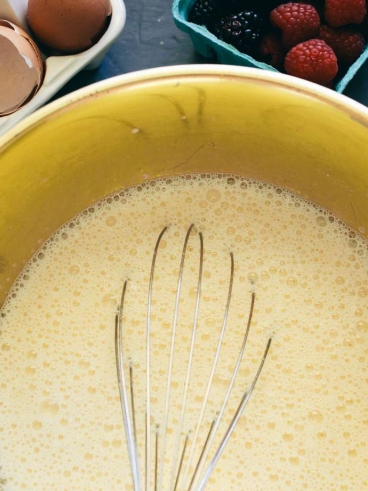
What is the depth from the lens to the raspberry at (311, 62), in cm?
49.8
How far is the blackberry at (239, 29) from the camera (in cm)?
51.2
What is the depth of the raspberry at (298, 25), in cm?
50.7
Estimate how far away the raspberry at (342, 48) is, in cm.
51.4
